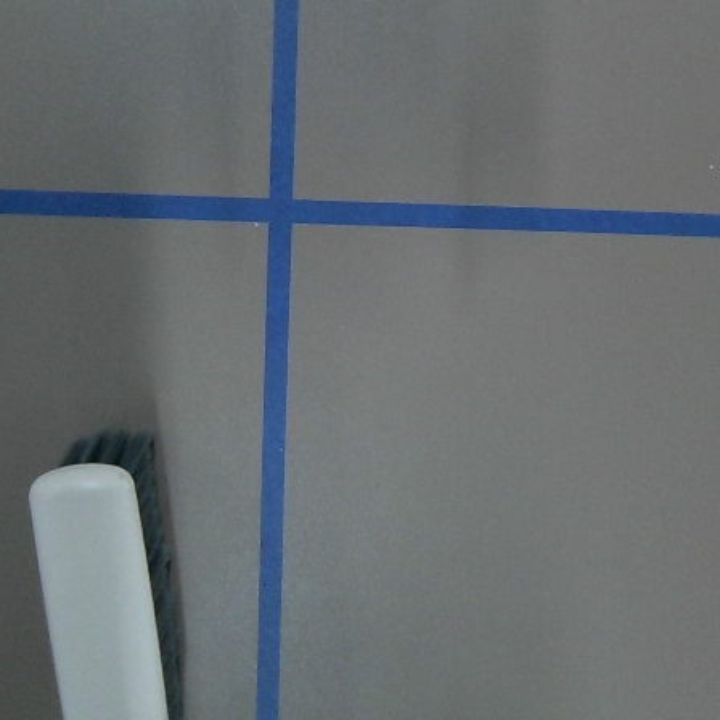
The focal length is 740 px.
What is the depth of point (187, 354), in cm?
32.0
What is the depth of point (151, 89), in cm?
30.7
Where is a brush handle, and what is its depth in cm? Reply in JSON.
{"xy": [89, 542], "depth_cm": 26.8}
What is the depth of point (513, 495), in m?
0.337
